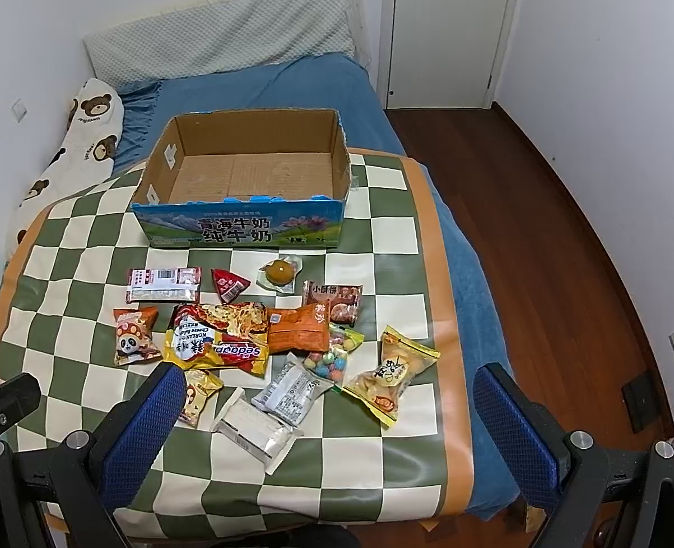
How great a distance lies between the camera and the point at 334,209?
51.1cm

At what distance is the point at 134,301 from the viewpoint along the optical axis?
0.487 meters

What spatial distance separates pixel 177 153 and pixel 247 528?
2.324ft

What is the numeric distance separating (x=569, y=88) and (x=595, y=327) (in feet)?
4.311

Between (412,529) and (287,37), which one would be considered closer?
(412,529)

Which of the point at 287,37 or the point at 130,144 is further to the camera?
the point at 287,37

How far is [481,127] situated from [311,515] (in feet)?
7.986

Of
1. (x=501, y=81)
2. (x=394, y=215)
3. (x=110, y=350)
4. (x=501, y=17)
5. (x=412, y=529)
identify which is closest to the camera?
(x=110, y=350)

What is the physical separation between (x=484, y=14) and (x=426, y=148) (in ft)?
3.326

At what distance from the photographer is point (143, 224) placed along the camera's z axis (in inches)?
19.32

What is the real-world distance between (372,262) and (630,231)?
64.90 inches

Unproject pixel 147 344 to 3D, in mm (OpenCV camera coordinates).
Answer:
(-283, 106, 452)

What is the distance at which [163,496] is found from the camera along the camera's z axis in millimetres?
367

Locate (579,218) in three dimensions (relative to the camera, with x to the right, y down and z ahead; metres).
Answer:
(1.446, -0.324, 1.673)

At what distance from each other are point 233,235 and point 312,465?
372mm

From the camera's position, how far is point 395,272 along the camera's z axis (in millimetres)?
572

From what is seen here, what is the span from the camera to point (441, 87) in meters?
2.039

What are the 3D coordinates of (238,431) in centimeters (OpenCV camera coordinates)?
(-13.4, 21.5, 42.5)

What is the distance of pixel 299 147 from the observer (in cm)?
70.7

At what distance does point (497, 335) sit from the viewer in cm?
55.7

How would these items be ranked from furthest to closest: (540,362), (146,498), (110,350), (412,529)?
(540,362) → (412,529) → (110,350) → (146,498)

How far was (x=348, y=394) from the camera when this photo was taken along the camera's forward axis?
474mm

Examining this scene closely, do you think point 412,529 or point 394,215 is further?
point 412,529
